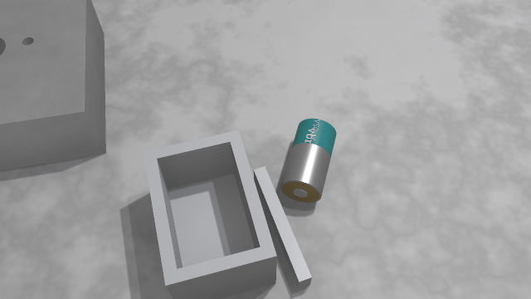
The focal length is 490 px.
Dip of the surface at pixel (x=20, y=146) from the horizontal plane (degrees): 90
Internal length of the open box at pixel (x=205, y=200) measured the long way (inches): 3.3
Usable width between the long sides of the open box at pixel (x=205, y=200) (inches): 2.1
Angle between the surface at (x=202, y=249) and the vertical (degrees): 90
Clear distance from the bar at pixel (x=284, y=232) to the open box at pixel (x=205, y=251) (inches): 0.3
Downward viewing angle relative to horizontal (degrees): 57
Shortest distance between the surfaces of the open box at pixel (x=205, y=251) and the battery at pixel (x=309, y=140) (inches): 0.9
